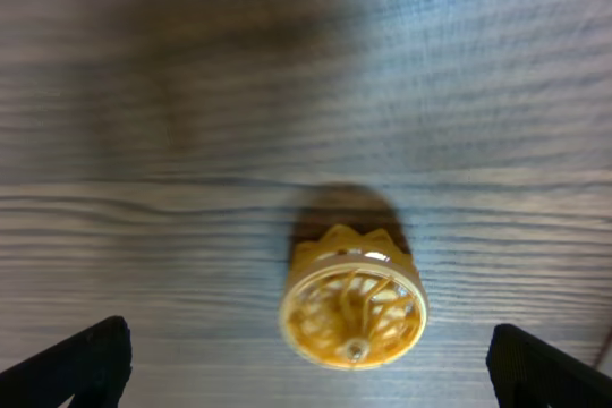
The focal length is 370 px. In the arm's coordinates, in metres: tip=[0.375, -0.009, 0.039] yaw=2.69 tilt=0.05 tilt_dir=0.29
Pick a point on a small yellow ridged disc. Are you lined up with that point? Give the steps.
Small yellow ridged disc: at (354, 307)
Where the gripper would land: (312, 271)
Gap right in the picture ≈ 0.014 m
Gap up in the picture ≈ -0.013 m
Picture right, in the arm's axes = (cos(yaw), sin(yaw)) = (cos(2.69), sin(2.69)) = (-0.900, 0.436)
Picture up, in the arm's axes = (-sin(yaw), cos(yaw)) = (-0.436, -0.900)
Move = gap right × picture right + gap up × picture up = 0.014 × (-0.900, 0.436) + (-0.013) × (-0.436, -0.900) = (-0.007, 0.018) m
New position = tip + move = (0.375, -0.009) + (-0.007, 0.018) = (0.368, 0.009) m
Distance to move = √((-0.007)² + 0.018²) = 0.019 m
Lined up (within 0.02 m)? 0.019 < 0.02, so yes
